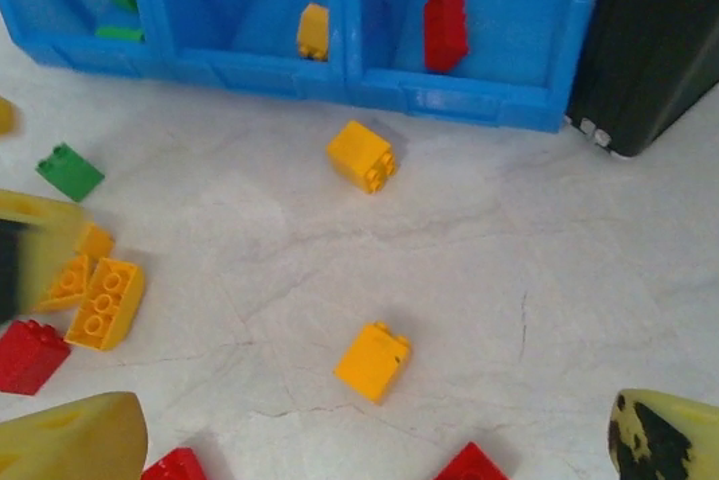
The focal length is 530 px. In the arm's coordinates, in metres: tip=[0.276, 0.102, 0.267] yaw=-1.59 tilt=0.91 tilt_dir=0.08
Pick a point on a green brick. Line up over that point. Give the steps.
Green brick: pixel (65, 167)
Going straight down, the gripper lands at: (426, 456)
Error right in the picture: about -0.278 m
Error up in the picture: about 0.214 m
Picture right, in the arm's axes = (cos(yaw), sin(yaw)) = (cos(-1.59), sin(-1.59)) = (-0.019, -1.000)
Picture up, in the arm's axes = (-sin(yaw), cos(yaw)) = (1.000, -0.019)
Move = error right * picture right + error up * picture up = -0.278 * (-0.019, -1.000) + 0.214 * (1.000, -0.019) = (0.219, 0.274) m
Target = tip + move = (0.276, 0.102) + (0.219, 0.274) = (0.495, 0.376) m
Distance to move = sqrt(0.219^2 + 0.274^2) = 0.351 m
Lined up before the move (within 0.02 m)? 0.351 >= 0.02, so no
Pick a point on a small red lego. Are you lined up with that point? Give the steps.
Small red lego: pixel (31, 351)
Going straight down, the gripper lands at: (426, 456)
Error right in the picture: about -0.264 m
Error up in the picture: about 0.065 m
Picture right, in the arm's axes = (cos(yaw), sin(yaw)) = (cos(-1.59), sin(-1.59)) = (-0.019, -1.000)
Picture up, in the arm's axes = (-sin(yaw), cos(yaw)) = (1.000, -0.019)
Move = error right * picture right + error up * picture up = -0.264 * (-0.019, -1.000) + 0.065 * (1.000, -0.019) = (0.070, 0.263) m
Target = tip + move = (0.276, 0.102) + (0.070, 0.263) = (0.346, 0.365) m
Distance to move = sqrt(0.070^2 + 0.263^2) = 0.272 m
Lined up (within 0.02 m)? 0.272 >= 0.02, so no
